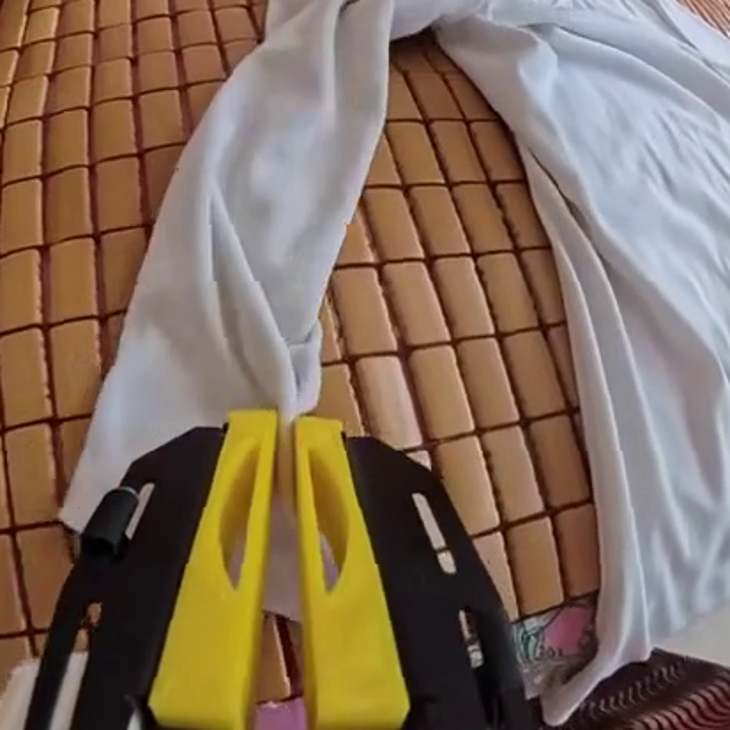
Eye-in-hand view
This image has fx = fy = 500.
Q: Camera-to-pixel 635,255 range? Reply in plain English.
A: The depth of pixel 635,255 is 25.1 cm.
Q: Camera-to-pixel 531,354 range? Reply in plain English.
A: The depth of pixel 531,354 is 22.5 cm.
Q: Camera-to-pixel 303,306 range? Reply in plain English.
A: The depth of pixel 303,306 is 19.9 cm.
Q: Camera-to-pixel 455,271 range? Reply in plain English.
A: The depth of pixel 455,271 is 22.8 cm.
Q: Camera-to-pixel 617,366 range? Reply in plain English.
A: The depth of pixel 617,366 is 23.1 cm.
